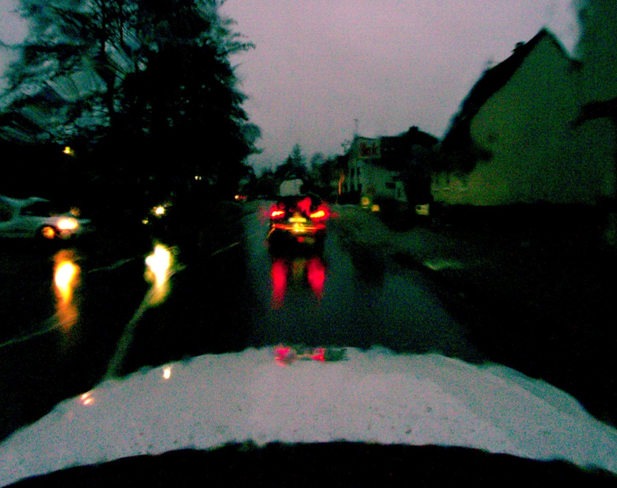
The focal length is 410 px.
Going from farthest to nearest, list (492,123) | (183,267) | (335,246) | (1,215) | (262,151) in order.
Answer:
(262,151) > (492,123) > (1,215) > (335,246) > (183,267)

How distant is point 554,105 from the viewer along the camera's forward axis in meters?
18.7

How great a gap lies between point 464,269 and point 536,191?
1425 cm

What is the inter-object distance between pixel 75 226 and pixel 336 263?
375 inches

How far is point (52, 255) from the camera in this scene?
11985mm

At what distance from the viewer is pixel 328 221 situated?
12.7 m

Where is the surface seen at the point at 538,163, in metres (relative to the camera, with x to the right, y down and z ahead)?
(10.92, -3.73, 18.86)

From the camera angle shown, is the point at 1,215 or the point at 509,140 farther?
the point at 509,140

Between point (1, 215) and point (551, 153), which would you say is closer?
point (1, 215)

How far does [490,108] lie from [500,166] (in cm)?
272

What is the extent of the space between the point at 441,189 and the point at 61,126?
21.2m

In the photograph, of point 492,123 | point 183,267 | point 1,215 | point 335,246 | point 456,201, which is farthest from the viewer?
point 456,201

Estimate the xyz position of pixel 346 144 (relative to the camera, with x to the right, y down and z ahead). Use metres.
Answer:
(3.56, -9.02, 36.57)

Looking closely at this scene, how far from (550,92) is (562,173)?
12.7 ft

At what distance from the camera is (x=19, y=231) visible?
43.5 ft

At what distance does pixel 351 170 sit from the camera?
70969 mm

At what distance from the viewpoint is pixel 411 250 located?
34.5ft

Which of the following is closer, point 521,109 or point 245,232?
point 245,232

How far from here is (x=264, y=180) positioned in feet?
40.9

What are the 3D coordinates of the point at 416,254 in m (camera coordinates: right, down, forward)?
(2.53, 0.21, 9.62)

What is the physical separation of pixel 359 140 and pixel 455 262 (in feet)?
94.3

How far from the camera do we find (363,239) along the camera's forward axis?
14.2 meters

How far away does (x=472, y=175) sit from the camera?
18.9 metres
